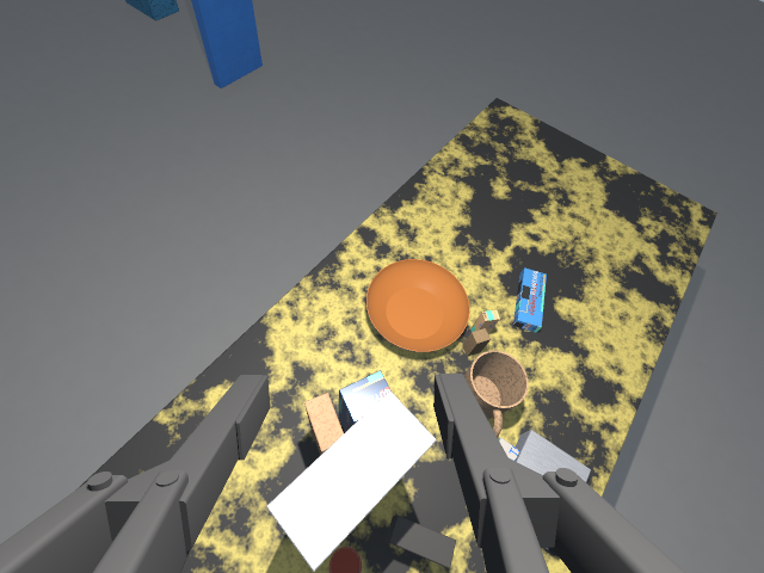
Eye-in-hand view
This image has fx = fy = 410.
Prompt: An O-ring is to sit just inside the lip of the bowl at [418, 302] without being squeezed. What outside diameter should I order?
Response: Roughly 15 cm.

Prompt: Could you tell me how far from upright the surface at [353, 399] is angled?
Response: Roughly 90 degrees.

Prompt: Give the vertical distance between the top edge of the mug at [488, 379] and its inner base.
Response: Roughly 8 cm.

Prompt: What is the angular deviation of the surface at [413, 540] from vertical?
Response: Roughly 90 degrees.

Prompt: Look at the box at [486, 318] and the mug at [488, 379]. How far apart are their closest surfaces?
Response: Roughly 5 cm.

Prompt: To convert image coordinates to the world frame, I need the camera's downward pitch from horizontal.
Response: Roughly 59 degrees.

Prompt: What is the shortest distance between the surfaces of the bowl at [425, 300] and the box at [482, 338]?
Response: Roughly 1 cm.

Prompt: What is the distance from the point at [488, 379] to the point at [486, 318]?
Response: Roughly 9 cm.

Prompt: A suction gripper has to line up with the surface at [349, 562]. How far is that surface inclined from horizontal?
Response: Roughly 0 degrees.

